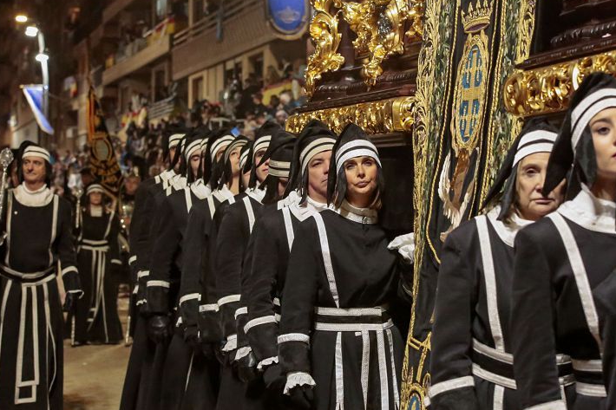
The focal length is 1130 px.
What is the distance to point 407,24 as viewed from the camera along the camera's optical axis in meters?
6.52

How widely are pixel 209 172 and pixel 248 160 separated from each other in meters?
0.83

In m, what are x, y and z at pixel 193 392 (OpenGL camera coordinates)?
(-0.77, -1.26, -7.64)

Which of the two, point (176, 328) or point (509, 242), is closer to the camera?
point (509, 242)

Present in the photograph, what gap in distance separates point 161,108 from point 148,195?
2062 cm

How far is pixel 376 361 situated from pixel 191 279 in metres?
2.18

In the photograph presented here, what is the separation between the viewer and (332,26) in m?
7.40

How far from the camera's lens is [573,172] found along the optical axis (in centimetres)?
353

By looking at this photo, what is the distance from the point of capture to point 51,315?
369 inches

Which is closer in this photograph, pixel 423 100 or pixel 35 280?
pixel 423 100

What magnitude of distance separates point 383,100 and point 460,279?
2506mm

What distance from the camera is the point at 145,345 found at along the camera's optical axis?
9.03m

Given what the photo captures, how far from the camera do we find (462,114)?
516cm

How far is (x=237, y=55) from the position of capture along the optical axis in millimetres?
25987

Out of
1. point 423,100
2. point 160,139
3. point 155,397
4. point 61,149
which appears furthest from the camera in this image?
point 61,149

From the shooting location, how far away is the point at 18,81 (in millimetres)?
75158

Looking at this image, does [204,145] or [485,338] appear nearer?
[485,338]

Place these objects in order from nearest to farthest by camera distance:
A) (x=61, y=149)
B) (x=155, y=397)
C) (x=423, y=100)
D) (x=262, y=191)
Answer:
(x=423, y=100), (x=262, y=191), (x=155, y=397), (x=61, y=149)

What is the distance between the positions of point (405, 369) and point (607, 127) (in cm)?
229

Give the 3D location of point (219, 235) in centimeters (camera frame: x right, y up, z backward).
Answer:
(-55, -19, -697)

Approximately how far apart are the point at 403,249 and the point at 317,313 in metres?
0.54

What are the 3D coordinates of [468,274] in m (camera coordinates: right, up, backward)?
(0.57, -0.25, -4.01)

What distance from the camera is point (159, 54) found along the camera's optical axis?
118 ft
